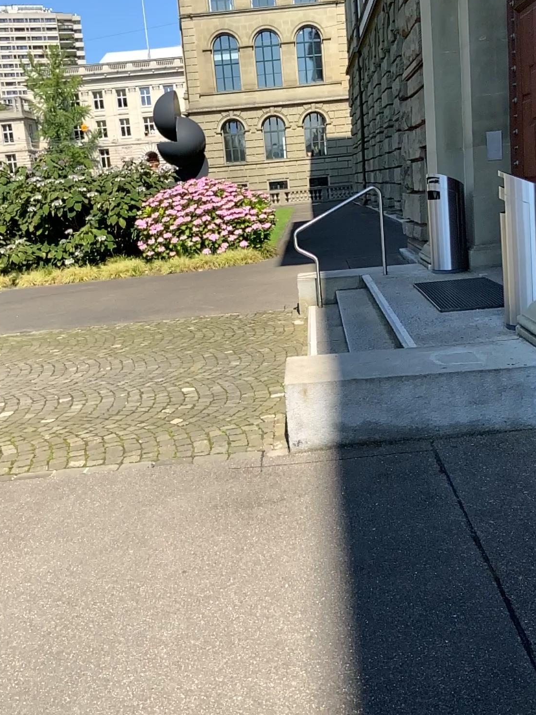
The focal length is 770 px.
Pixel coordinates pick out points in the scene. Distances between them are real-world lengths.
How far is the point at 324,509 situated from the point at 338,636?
995 mm

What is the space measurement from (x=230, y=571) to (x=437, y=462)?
1.34 metres

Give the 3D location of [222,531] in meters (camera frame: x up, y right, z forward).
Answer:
(-0.78, -0.20, 3.55)

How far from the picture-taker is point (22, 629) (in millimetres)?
2927

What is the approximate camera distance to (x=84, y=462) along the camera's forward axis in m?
4.84

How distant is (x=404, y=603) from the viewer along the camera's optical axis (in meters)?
2.81

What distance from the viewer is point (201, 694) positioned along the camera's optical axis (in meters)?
2.47

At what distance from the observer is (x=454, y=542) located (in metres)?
3.19

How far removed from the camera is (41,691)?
2.56 meters

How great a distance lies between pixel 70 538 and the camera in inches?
142

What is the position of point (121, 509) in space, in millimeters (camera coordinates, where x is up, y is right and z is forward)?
(-749, -724, 3888)

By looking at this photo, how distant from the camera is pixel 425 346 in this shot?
15.7 ft

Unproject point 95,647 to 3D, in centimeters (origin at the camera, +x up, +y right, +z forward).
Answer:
(-101, -60, 277)

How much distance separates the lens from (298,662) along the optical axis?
8.43 ft

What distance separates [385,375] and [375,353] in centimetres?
29

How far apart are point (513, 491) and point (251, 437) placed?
1853mm
